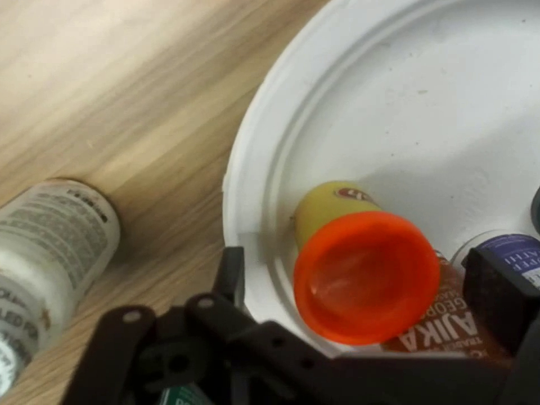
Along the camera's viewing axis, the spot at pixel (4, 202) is 0.186 m out.
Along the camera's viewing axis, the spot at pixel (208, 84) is 0.167 m out.
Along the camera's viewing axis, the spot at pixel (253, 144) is 0.156 m out.
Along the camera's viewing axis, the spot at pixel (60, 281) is 0.136 m out.
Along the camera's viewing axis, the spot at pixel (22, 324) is 0.120 m out.
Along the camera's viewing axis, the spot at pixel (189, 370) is 0.115 m out.
